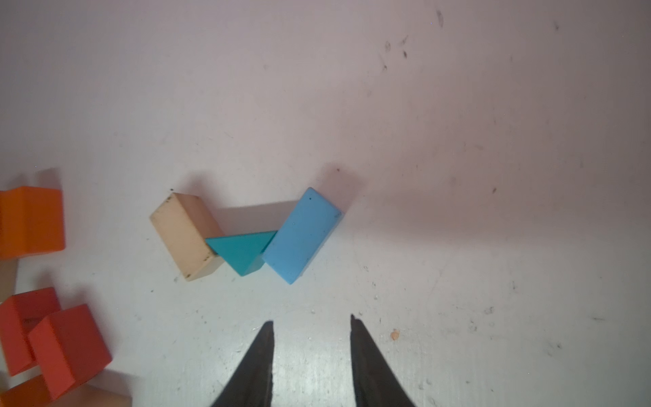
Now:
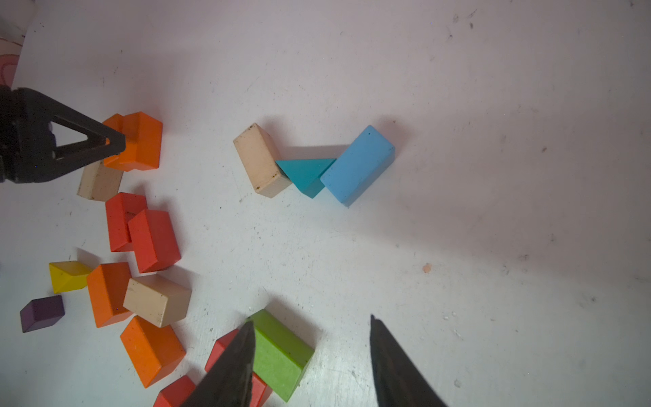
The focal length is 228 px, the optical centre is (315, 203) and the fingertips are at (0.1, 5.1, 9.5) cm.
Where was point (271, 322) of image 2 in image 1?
out of view
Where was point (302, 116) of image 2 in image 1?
[234, 170]
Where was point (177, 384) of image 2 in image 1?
out of view
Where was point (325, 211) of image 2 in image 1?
[276, 283]
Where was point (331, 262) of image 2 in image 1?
[291, 341]
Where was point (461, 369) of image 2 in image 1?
out of view
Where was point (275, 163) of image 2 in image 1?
[205, 242]
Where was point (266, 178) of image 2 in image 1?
[197, 262]
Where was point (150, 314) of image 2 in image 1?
out of view
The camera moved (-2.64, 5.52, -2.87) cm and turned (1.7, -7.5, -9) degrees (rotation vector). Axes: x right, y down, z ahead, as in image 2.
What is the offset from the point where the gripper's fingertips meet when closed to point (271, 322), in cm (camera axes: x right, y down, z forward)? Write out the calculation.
Match in image 1: out of view, so can't triangulate
Estimated depth ≈ 20.4 cm
Right of the camera ≈ -4.0 cm
Down from the camera ≈ 10.0 cm
From the fingertips = (right, down, depth) − fingertips = (-4.0, 10.0, 20.4) − (0.1, 5.1, 9.5) = (-4.1, 4.9, 10.9) cm
Would the fingertips close on that exact spot? no
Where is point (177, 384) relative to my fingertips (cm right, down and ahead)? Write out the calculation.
Match in image 1: out of view, so can't triangulate
Estimated depth ≈ 22.8 cm
Right of the camera ≈ -13.8 cm
Down from the camera ≈ 17.0 cm
From the fingertips = (right, down, depth) − fingertips = (-13.8, 17.0, 22.8) − (0.1, 5.1, 9.5) = (-13.9, 11.9, 13.3) cm
Would the fingertips close on that exact spot? no
